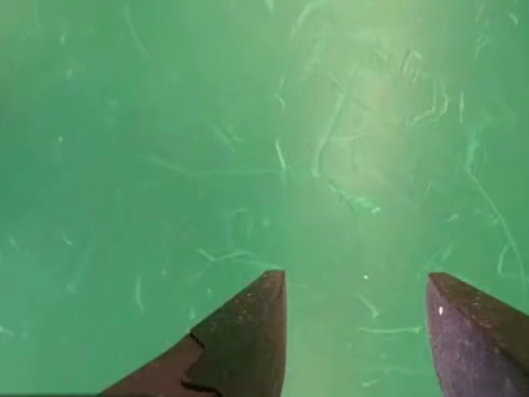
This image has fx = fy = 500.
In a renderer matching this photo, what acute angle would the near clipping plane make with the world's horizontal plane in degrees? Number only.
3
